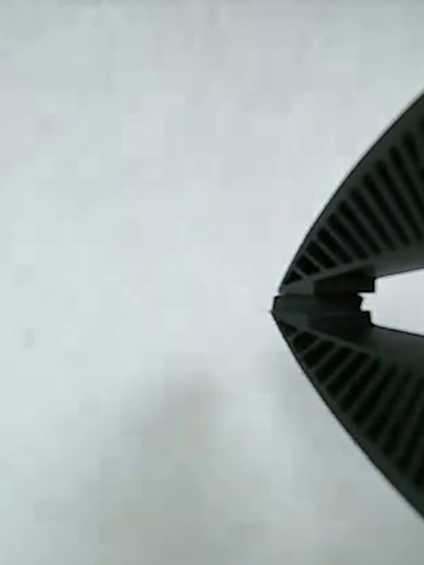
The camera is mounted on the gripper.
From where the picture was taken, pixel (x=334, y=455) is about 17.6 cm away.
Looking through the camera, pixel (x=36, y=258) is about 13.9 cm away.
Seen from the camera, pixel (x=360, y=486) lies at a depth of 17.8 cm.
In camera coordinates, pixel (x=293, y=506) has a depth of 17.0 cm.
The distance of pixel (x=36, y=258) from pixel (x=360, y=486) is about 11.2 cm.
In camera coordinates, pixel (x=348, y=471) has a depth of 17.7 cm.
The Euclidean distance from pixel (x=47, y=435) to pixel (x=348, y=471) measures 8.7 cm.
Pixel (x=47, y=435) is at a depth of 14.1 cm.
